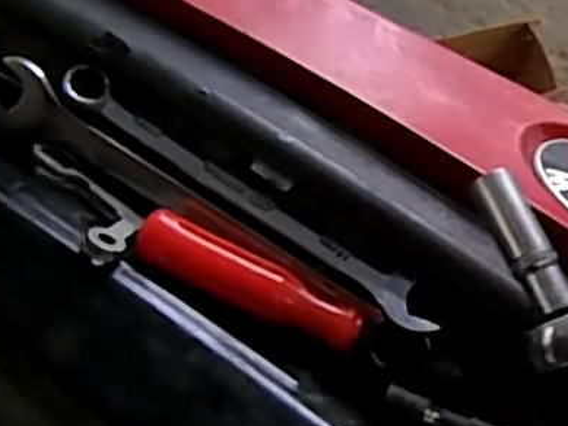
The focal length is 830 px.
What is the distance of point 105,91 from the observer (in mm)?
357

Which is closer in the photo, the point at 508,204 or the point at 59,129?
the point at 508,204

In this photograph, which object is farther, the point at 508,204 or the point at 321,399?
the point at 321,399

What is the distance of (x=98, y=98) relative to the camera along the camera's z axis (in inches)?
13.94

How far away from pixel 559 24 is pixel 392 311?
3.257 ft

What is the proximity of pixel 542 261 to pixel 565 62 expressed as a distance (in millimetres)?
995

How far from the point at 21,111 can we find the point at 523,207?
217 mm

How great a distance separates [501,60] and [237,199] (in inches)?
30.91

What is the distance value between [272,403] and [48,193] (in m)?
0.130

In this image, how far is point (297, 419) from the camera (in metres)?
0.299

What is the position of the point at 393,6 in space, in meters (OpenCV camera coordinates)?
(0.160, -0.302, 1.210)

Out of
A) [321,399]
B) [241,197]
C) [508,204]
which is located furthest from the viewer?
[241,197]

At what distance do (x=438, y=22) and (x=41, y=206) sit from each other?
947 mm

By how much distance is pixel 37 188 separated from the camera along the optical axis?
0.346 m

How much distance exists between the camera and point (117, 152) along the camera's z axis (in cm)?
35.3

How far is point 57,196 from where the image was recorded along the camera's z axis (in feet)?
1.133

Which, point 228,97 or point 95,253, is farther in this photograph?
point 228,97

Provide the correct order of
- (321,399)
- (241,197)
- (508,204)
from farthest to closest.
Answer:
1. (241,197)
2. (321,399)
3. (508,204)

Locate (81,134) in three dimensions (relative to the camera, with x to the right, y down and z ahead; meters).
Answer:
(-0.088, -0.034, 0.356)

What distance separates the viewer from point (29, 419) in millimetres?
311

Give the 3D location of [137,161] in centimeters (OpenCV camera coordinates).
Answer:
(-6.3, -2.2, 35.2)

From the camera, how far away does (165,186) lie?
1.144 feet

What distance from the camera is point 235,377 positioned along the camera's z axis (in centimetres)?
30.3
